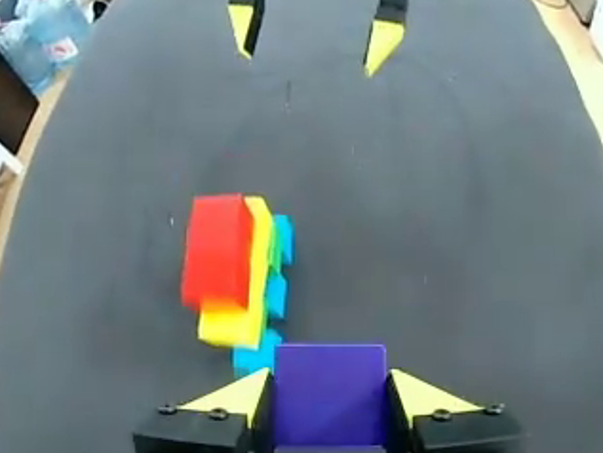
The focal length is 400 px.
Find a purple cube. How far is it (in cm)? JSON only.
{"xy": [330, 404], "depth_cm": 10.0}
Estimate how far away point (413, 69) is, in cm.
41.7
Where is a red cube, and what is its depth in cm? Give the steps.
Location: (215, 257)
Edges: (185, 249), (250, 253)
Size in the image = sqrt((250 - 185)**2 + (253 - 249)**2) = 65 px
Real size ~ 3.7 cm
Distance from the camera = focal length * real size / size in the image = 400 * 3.7 / 65 = 22.8 cm
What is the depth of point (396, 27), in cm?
24.6
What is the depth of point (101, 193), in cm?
38.0
